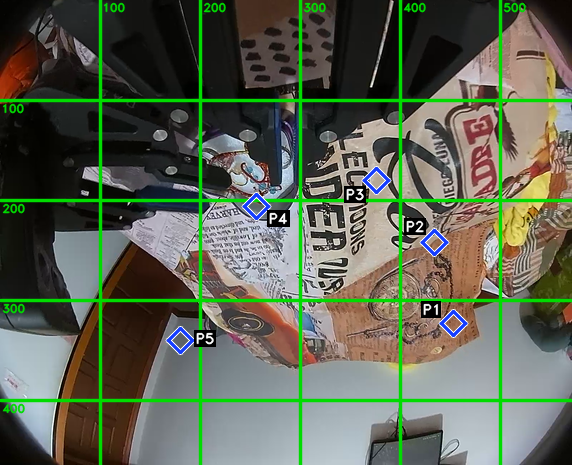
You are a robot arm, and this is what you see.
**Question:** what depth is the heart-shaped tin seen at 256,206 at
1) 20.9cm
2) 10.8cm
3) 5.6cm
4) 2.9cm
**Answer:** 1

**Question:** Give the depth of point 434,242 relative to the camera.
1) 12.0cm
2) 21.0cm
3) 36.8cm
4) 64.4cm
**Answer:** 3

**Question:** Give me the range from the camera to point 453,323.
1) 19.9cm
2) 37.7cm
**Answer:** 2

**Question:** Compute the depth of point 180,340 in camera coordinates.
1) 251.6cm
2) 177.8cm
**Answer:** 2

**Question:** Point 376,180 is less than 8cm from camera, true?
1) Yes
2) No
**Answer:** 2

